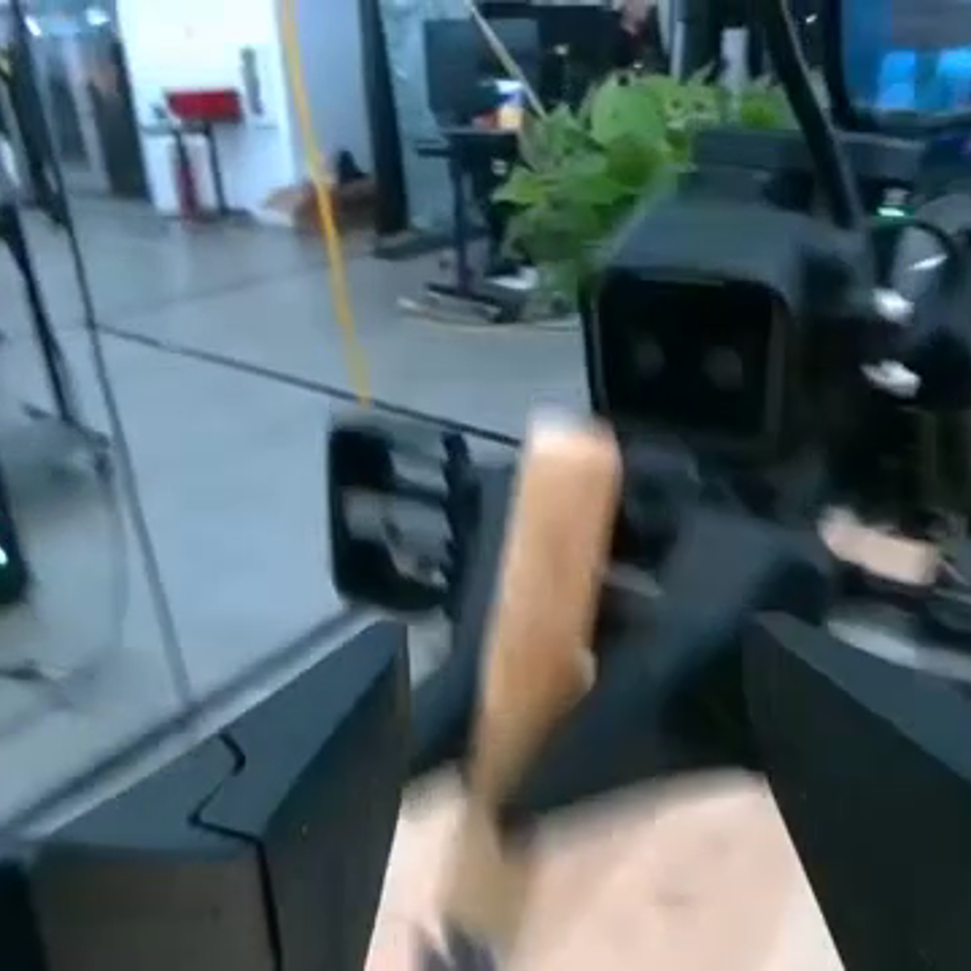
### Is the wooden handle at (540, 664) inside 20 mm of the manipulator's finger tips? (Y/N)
N

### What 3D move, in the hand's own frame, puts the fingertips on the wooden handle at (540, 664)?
1 mm left; 24 mm down; 35 mm forward

